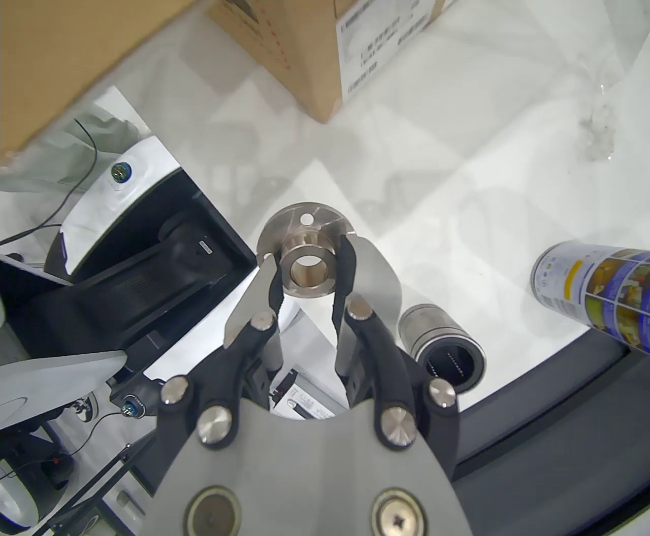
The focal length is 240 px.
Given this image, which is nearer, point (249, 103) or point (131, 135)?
point (249, 103)

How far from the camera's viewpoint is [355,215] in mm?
240

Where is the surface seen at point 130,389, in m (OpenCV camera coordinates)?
(-0.456, 0.329, 0.583)

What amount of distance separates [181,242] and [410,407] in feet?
2.283

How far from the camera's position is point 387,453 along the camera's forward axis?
53 millimetres

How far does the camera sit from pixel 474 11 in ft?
0.639

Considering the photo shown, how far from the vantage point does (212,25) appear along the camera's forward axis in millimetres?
240

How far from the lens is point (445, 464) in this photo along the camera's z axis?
0.179 feet

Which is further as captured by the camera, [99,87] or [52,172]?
[52,172]

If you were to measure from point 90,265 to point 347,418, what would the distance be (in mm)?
777

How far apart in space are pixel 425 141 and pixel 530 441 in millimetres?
589

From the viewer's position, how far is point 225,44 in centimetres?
24.0

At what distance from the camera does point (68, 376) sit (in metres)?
0.343

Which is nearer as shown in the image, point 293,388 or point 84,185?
point 84,185

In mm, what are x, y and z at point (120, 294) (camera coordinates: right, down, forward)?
(-445, 85, 549)

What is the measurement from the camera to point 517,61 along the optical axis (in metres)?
0.193

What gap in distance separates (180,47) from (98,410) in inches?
59.66

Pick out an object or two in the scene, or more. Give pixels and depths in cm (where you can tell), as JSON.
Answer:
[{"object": "box", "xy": [304, 60], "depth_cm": 13.6}, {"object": "flanged metal bushing", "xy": [292, 226], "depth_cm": 12.8}, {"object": "spray can", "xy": [594, 289]}, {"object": "linear bearing", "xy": [426, 325], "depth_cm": 19.6}, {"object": "desk", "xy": [430, 177], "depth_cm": 22.1}]
